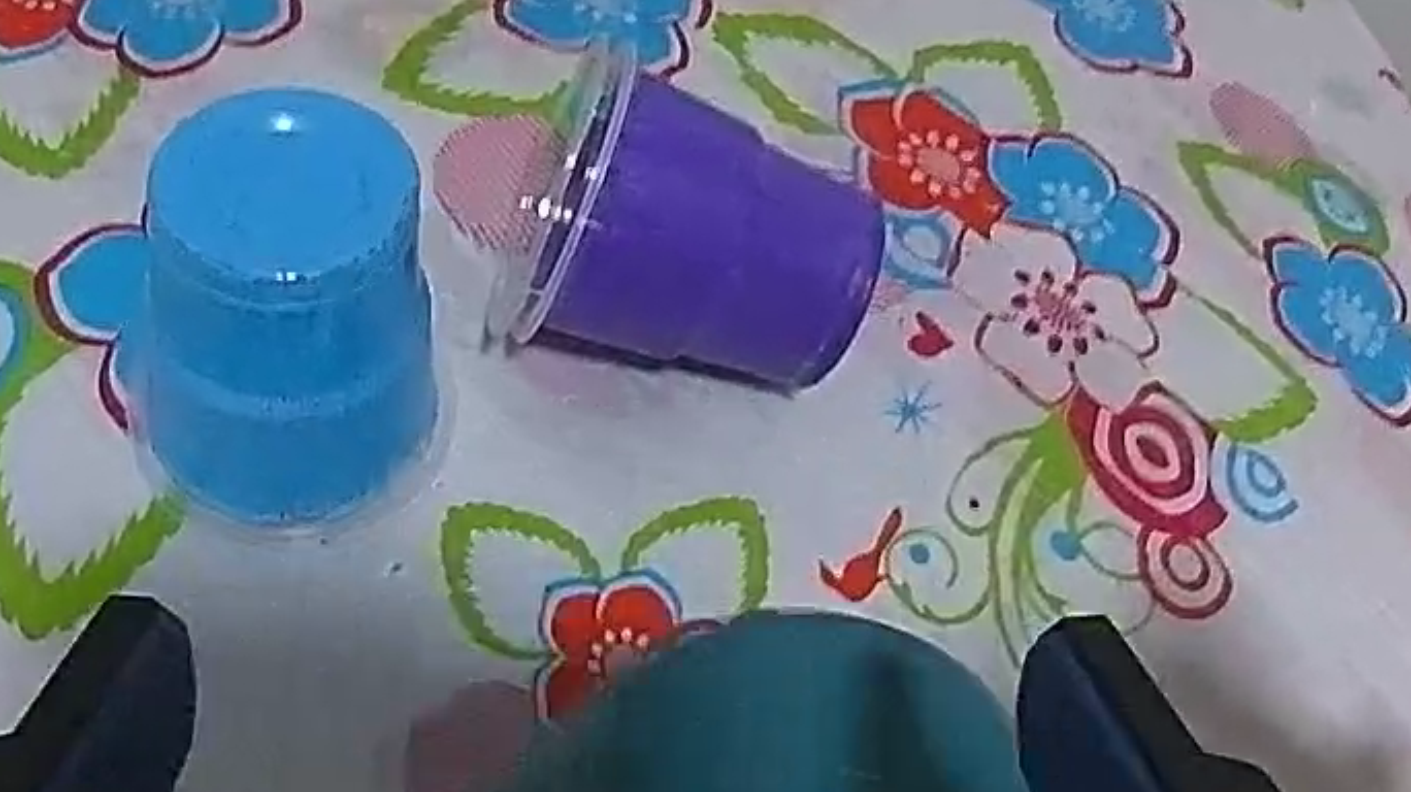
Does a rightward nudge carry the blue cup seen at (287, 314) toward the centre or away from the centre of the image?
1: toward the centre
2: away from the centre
1
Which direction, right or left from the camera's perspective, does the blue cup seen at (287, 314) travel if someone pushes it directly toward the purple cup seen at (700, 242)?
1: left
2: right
2
